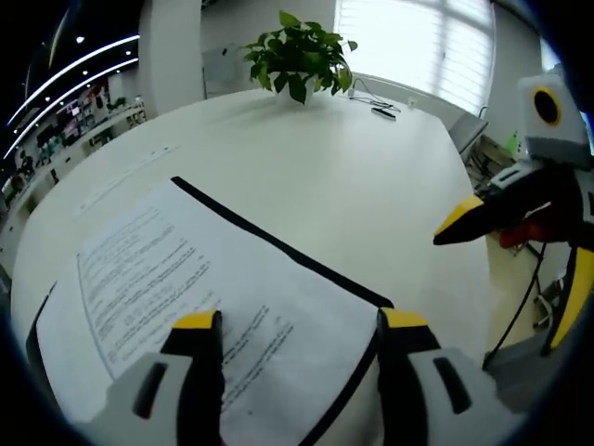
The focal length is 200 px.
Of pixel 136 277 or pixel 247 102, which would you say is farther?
pixel 247 102

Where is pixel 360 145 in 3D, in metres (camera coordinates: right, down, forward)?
(0.123, -0.156, 0.359)

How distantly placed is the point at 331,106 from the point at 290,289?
28.06 inches

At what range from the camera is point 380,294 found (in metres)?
0.14

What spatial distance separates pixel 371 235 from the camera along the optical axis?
189 millimetres

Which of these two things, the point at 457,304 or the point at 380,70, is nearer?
the point at 457,304

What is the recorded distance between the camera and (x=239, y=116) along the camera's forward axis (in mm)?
486

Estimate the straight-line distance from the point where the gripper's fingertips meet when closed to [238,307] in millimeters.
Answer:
45

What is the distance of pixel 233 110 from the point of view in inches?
22.00

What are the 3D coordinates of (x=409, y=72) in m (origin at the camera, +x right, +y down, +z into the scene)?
(1.135, -1.539, 1.319)

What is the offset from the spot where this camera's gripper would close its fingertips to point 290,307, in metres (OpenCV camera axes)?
(-0.009, -0.002, 0.008)

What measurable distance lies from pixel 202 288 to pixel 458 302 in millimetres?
227

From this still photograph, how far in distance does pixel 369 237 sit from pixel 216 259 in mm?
144

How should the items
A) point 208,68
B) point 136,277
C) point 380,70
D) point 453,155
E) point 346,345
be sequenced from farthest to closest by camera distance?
point 208,68 > point 380,70 > point 453,155 > point 136,277 > point 346,345

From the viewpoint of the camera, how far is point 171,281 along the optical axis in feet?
0.42

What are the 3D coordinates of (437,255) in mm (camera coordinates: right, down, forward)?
(150, 35, 172)

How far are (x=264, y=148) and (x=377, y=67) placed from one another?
6.934 ft

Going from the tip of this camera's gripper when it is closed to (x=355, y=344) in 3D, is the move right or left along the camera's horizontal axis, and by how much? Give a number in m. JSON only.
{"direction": "right", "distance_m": 0.033}

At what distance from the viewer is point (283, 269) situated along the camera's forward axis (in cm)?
14.4

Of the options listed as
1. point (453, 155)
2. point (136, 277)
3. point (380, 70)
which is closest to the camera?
point (136, 277)

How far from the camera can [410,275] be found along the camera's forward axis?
15.5cm

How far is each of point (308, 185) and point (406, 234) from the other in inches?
5.22

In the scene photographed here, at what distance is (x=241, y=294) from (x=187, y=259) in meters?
0.06

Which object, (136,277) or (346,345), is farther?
(136,277)

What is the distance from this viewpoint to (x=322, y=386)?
0.08 meters

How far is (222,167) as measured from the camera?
270 mm

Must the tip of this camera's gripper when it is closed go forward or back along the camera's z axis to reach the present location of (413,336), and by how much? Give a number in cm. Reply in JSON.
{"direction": "back", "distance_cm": 5.0}
